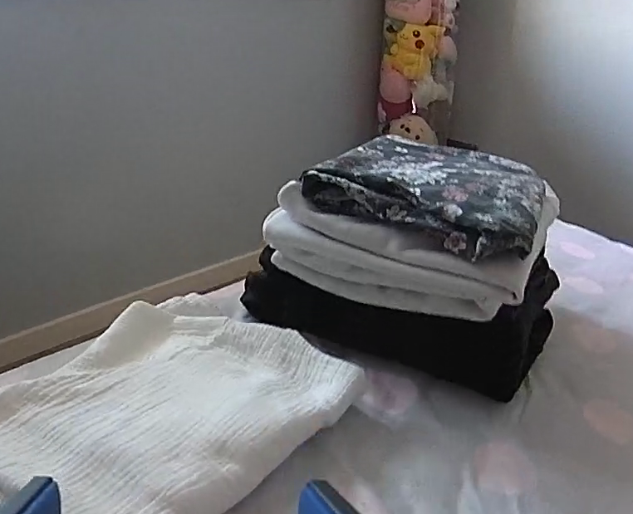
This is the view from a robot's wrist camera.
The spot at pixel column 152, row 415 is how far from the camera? 0.49 m.
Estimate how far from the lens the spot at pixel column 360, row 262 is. 0.60 m.
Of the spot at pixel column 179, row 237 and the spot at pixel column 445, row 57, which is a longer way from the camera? The spot at pixel column 445, row 57.
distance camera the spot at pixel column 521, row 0 1.92 m.
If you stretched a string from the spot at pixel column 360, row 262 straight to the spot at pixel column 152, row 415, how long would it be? 0.25 m.
